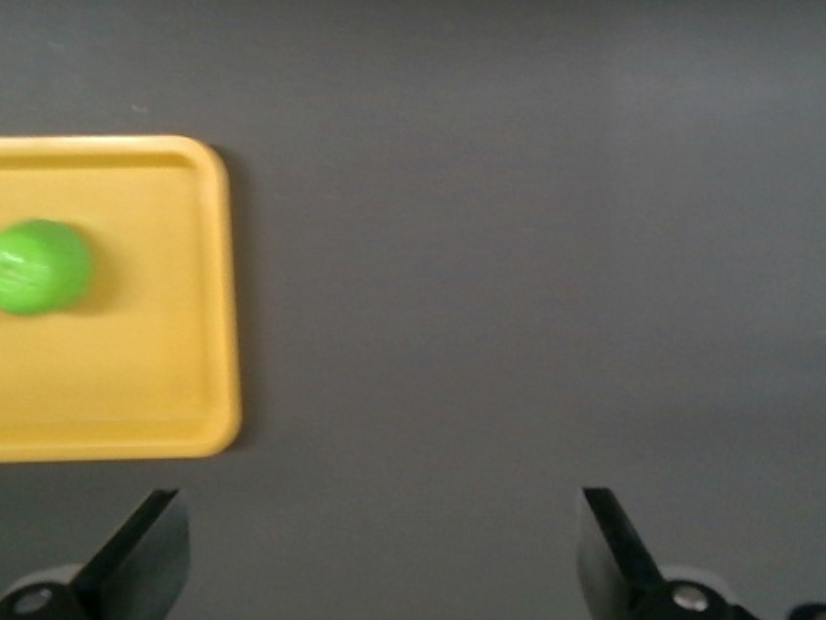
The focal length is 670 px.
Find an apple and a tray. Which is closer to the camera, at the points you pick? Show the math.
Apple: pixel (33, 270), depth: about 50.7 cm
Tray: pixel (119, 380), depth: about 57.1 cm
Compare the depths: 50.7 < 57.1
Closer: apple
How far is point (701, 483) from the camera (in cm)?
61.5
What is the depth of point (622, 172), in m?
0.570
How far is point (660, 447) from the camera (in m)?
0.608
